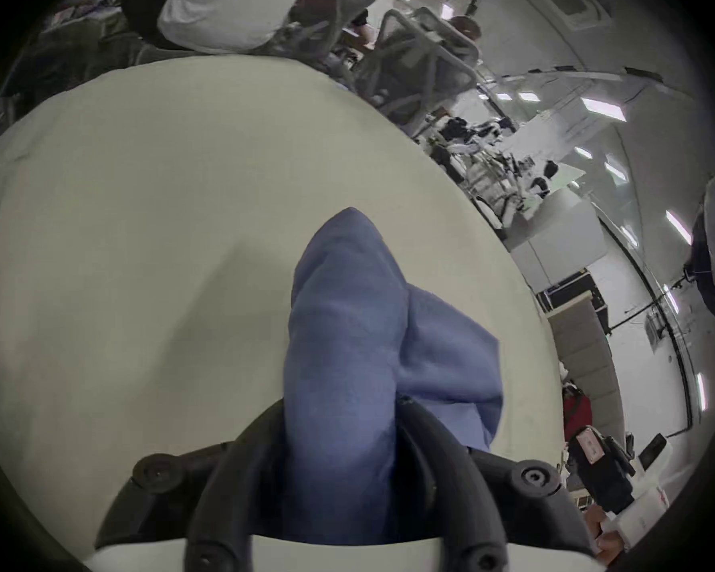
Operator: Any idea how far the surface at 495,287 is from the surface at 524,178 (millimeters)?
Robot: 2812 mm
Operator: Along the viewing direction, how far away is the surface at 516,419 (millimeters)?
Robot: 290 mm
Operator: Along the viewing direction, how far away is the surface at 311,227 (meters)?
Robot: 0.201 m
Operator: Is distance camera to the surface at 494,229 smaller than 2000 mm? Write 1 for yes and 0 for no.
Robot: 0
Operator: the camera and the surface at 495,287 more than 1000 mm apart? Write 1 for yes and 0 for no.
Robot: 0
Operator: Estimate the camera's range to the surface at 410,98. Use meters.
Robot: 0.856 m
